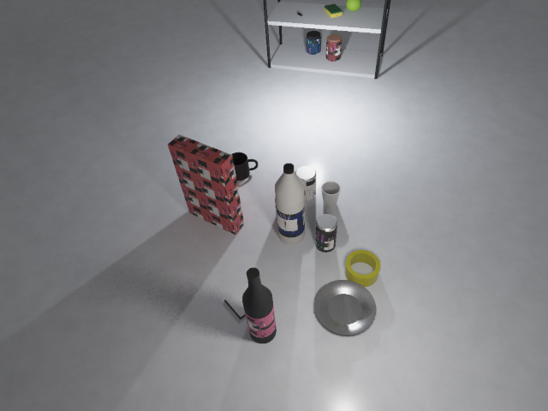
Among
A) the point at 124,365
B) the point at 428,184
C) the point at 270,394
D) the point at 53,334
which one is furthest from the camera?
the point at 428,184

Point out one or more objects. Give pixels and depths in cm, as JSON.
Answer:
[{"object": "box", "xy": [208, 182], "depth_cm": 126.6}, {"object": "bottle", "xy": [259, 308], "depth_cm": 100.1}, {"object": "cup", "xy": [330, 189], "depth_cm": 145.8}]

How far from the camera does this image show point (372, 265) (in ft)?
4.178

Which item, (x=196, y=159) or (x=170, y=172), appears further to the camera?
(x=170, y=172)

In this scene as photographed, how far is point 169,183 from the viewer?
1.589 metres

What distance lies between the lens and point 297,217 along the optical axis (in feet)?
4.143

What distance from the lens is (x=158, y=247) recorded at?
1388 millimetres

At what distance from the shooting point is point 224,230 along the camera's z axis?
4.654 ft

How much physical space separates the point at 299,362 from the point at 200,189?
1.966 ft

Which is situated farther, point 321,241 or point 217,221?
point 217,221

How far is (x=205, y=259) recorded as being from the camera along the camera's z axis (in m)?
1.345

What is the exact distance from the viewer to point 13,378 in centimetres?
111.8

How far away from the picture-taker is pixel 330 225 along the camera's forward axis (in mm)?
1251

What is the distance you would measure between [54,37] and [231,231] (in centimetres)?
194.6

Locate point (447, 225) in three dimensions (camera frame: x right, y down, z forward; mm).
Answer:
(578, 67, 1378)

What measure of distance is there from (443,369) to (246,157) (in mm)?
953

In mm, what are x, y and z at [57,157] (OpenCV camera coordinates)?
(-905, -199, 1730)

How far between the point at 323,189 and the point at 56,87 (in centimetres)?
153.7
